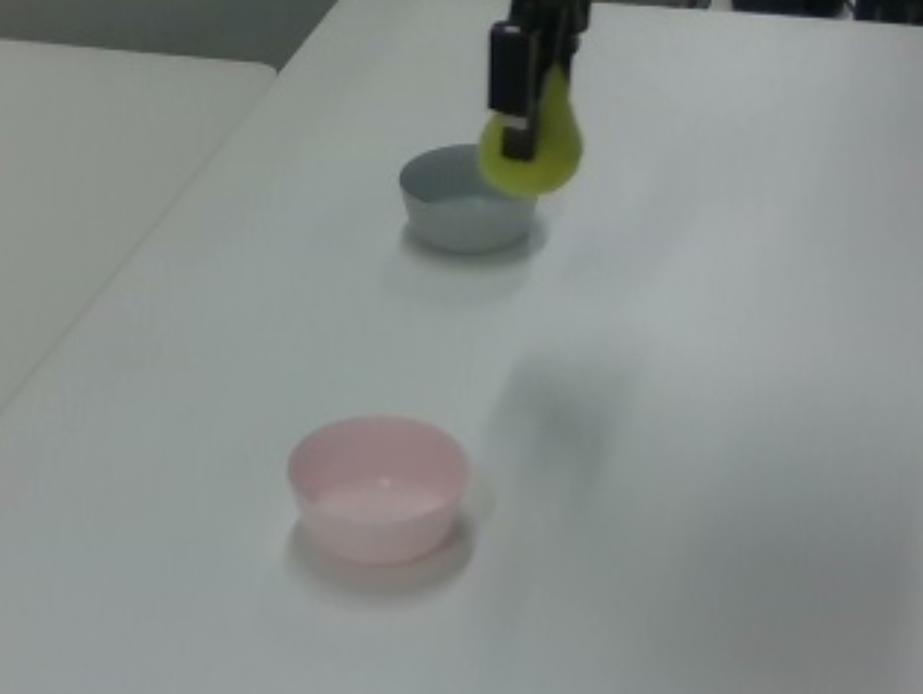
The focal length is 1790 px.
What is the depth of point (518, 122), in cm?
116.2
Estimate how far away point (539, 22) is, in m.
1.115
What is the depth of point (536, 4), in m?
1.113
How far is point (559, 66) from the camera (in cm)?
121.2
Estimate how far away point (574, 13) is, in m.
1.160
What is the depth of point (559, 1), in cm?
113.8
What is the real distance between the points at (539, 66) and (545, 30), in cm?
2.3
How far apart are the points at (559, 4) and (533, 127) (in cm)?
7.9
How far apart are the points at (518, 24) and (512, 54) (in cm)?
1.8
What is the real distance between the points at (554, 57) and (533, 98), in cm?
2.8
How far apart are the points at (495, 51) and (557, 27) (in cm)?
5.1
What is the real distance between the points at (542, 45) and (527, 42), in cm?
4.6
